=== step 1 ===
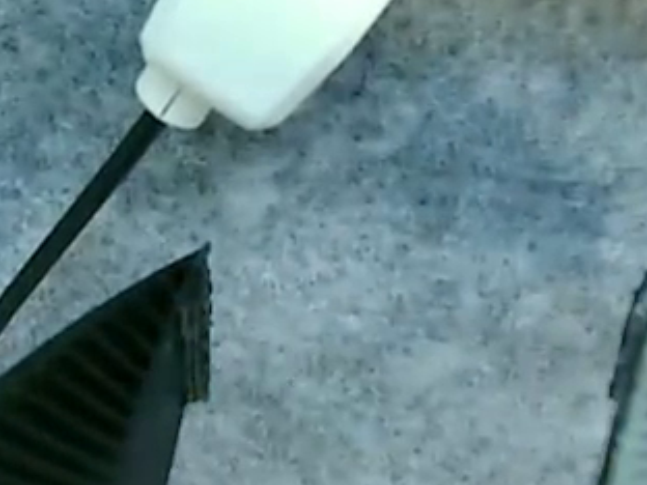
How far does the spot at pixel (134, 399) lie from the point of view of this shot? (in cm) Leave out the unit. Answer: 10.5
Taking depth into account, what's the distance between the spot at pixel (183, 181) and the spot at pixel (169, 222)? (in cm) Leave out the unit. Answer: 0.7
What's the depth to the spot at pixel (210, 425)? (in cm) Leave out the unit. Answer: 15.5
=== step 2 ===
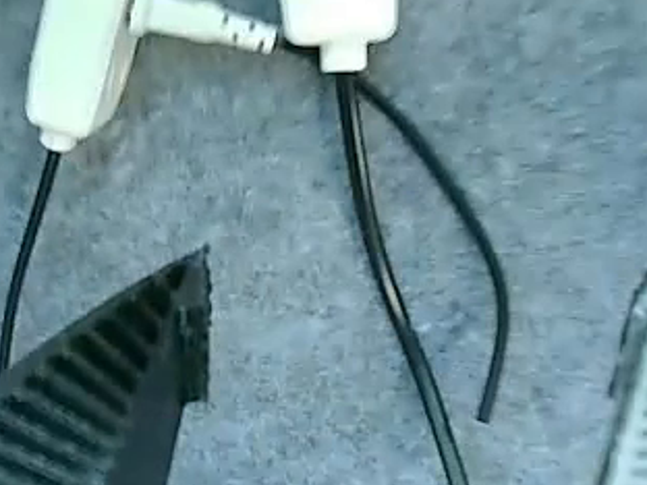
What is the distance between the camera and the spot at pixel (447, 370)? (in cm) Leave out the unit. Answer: 28.2
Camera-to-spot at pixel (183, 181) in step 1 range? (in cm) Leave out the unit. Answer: 13.9
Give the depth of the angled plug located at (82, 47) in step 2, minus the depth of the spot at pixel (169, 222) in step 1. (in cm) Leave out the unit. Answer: 10.2
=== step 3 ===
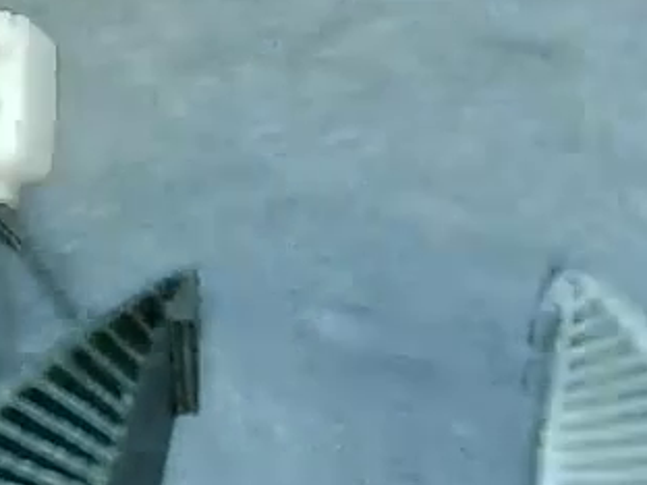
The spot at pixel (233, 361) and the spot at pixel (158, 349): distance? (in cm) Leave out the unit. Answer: 13.6
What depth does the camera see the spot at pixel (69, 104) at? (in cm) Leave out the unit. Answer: 27.8
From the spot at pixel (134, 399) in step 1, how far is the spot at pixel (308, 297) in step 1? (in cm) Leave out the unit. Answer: 4.5
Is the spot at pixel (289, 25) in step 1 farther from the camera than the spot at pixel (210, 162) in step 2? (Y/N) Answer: N
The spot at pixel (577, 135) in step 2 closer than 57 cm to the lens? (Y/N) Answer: Y
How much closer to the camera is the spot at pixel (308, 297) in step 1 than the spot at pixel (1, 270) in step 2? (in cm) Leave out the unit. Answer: 15.7
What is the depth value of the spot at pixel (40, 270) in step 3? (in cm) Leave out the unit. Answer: 27.0
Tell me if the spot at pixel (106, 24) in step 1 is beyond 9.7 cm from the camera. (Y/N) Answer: Y
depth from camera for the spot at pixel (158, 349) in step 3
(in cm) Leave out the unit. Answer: 11.5
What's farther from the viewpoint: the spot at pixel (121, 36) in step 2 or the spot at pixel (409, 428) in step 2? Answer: spot at pixel (409, 428) in step 2
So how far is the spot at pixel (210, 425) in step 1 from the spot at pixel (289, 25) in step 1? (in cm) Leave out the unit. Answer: 7.8
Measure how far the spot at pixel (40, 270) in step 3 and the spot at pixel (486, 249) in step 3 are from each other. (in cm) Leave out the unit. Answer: 12.7
